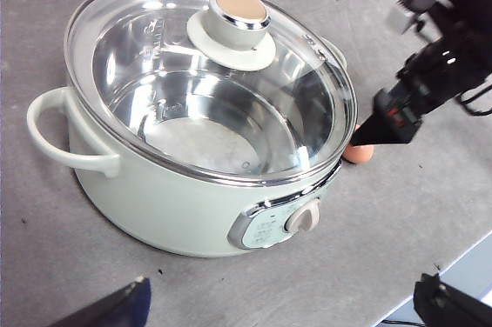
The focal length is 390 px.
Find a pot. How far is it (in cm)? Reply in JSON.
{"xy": [196, 148], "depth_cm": 43.5}
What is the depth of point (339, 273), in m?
0.427
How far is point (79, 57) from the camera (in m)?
0.280
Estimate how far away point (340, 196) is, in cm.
49.0
